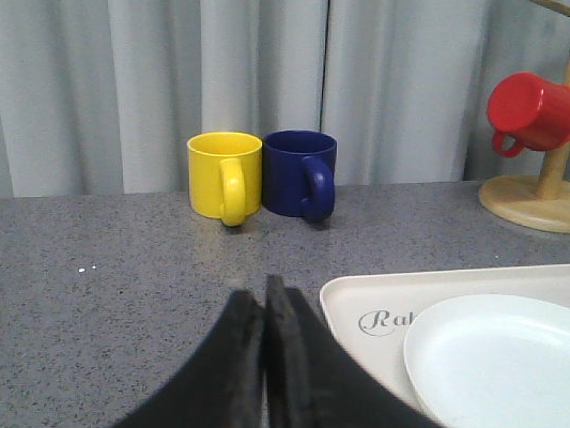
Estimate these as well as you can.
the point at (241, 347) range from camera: 9.0 centimeters
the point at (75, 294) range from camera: 46.9 centimeters
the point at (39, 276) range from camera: 49.4 centimeters
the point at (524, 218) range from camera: 61.4 centimeters
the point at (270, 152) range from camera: 60.3 centimeters
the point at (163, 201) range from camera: 65.4 centimeters
